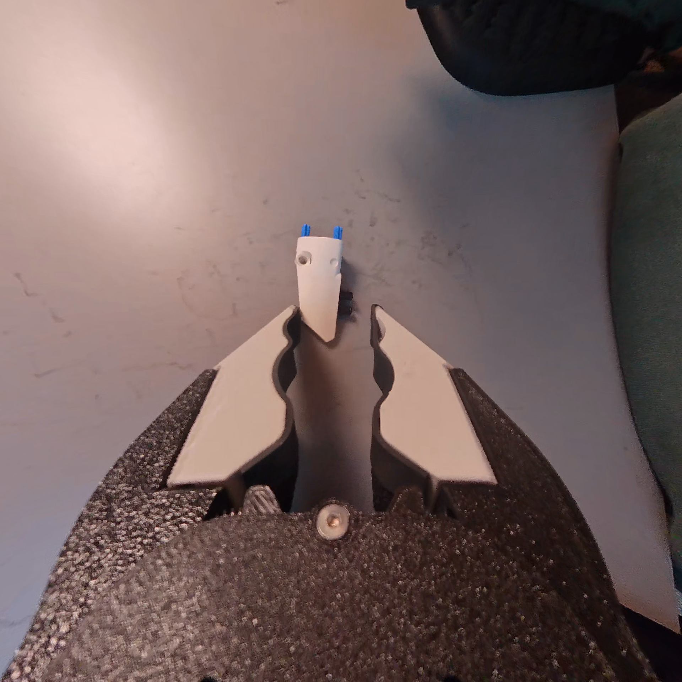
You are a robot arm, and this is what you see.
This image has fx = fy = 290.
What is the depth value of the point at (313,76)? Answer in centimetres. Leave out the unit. 19.0
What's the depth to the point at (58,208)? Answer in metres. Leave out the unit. 0.147
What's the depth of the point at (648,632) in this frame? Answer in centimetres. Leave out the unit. 14.2
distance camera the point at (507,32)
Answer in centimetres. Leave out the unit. 19.9
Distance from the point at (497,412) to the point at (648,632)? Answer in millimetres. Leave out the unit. 177
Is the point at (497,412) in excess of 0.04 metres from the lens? yes
